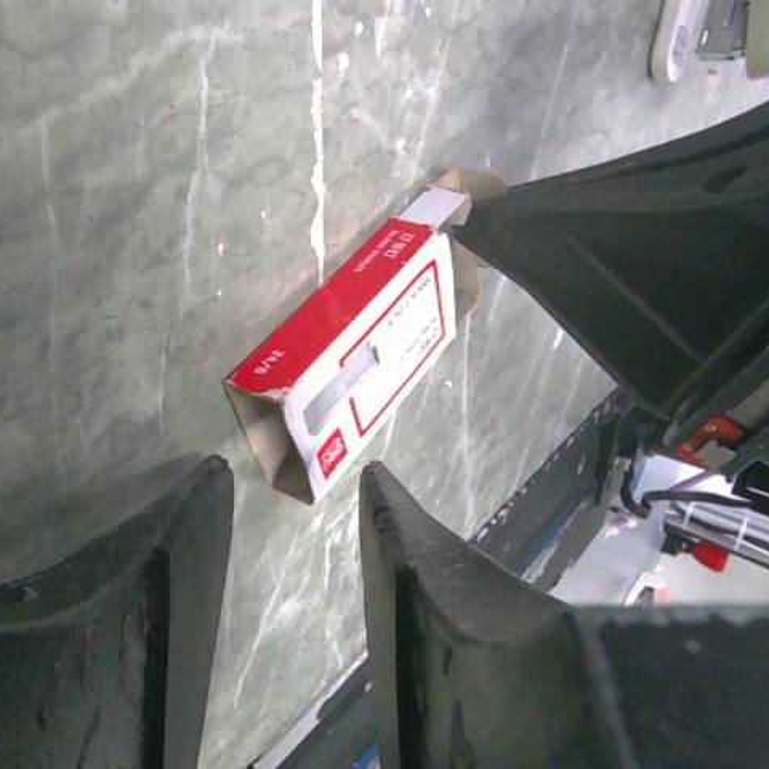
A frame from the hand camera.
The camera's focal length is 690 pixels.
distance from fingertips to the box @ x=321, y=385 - 2.0 centimetres
